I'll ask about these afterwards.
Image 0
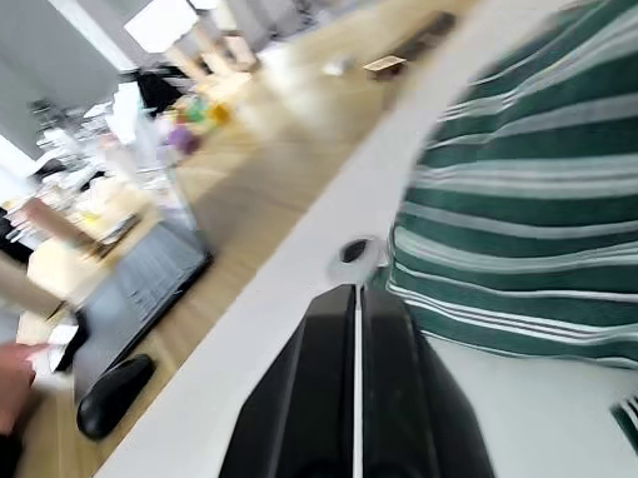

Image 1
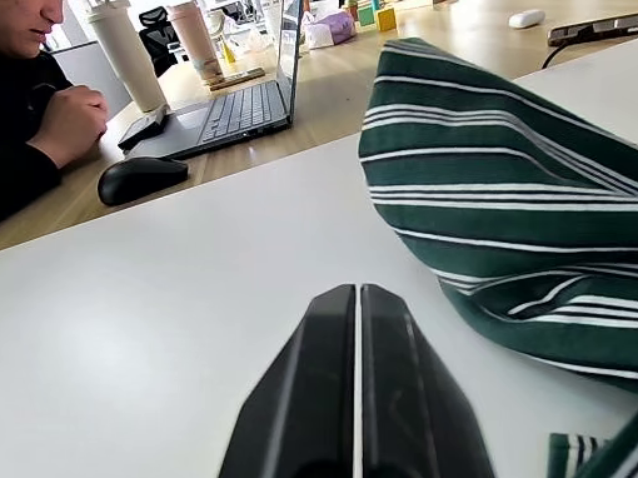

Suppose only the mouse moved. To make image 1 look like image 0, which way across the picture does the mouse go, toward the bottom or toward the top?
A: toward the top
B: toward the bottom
B
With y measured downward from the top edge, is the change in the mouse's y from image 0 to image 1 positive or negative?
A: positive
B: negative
B
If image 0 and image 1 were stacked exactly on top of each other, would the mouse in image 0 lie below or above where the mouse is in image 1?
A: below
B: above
A
